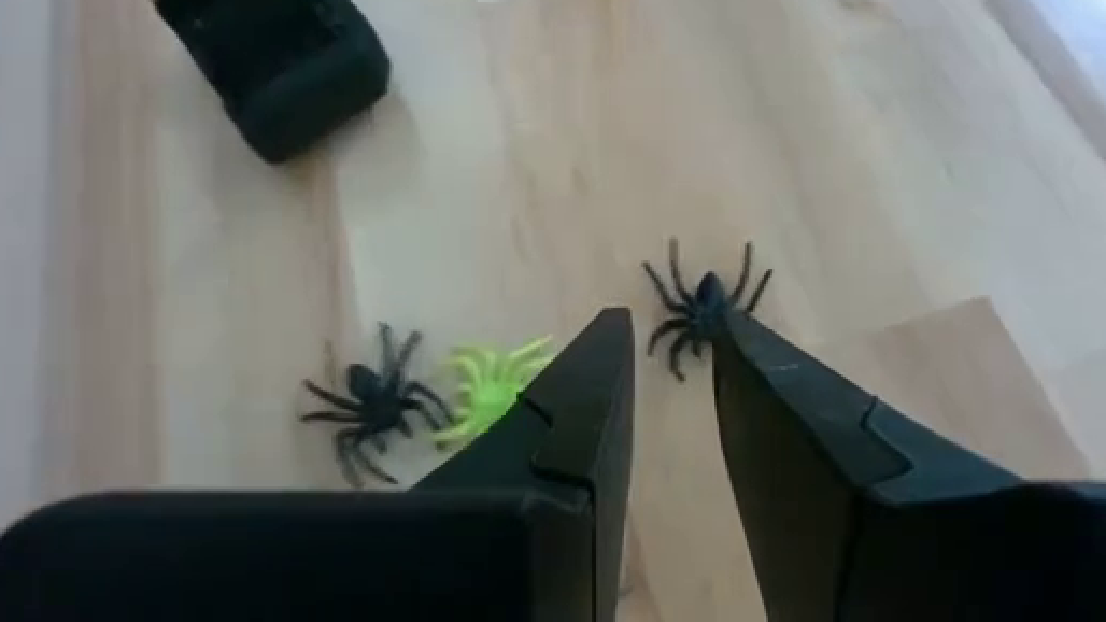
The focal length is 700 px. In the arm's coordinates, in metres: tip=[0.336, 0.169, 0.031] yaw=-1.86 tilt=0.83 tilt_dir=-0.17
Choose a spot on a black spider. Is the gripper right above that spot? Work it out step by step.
Black spider: pixel (700, 308)
Going straight down, the gripper lands at: (698, 410)
Error right in the image ~ 0.001 m
Error up in the image ~ 0.022 m
Image right, in the arm's axes = (cos(yaw), sin(yaw)) = (cos(-1.86), sin(-1.86)) = (-0.285, -0.958)
Image up, in the arm's axes = (-sin(yaw), cos(yaw)) = (0.958, -0.285)
Move = error right * image right + error up * image up = 0.001 * (-0.285, -0.958) + 0.022 * (0.958, -0.285) = (0.021, -0.007) m
Goal = tip + move = (0.336, 0.169) + (0.021, -0.007) = (0.357, 0.162) m
Length of the move = sqrt(0.021**2 + (-0.007)**2) = 0.022 m
Lined up (within 0.02 m)? 0.022 >= 0.02, so no
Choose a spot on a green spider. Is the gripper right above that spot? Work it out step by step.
Green spider: pixel (500, 373)
Going straight down, the gripper lands at: (698, 410)
Error right in the image ~ -0.042 m
Error up in the image ~ 0.007 m
Image right, in the arm's axes = (cos(yaw), sin(yaw)) = (cos(-1.86), sin(-1.86)) = (-0.285, -0.958)
Image up, in the arm's axes = (-sin(yaw), cos(yaw)) = (0.958, -0.285)
Move = error right * image right + error up * image up = -0.042 * (-0.285, -0.958) + 0.007 * (0.958, -0.285) = (0.019, 0.038) m
Goal = tip + move = (0.336, 0.169) + (0.019, 0.038) = (0.355, 0.207) m
Length of the move = sqrt(0.019**2 + 0.038**2) = 0.042 m
Lined up (within 0.02 m)? 0.042 >= 0.02, so no
